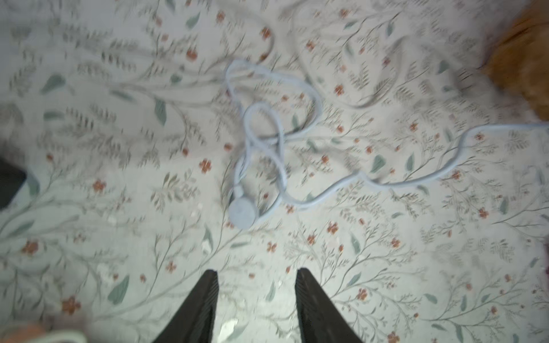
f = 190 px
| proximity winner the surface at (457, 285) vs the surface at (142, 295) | The surface at (142, 295). |
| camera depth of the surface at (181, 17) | 27.8 centimetres. |
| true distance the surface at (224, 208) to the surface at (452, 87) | 43.5 centimetres. |
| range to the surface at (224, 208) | 25.3 centimetres. |
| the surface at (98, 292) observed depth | 22.0 centimetres. |
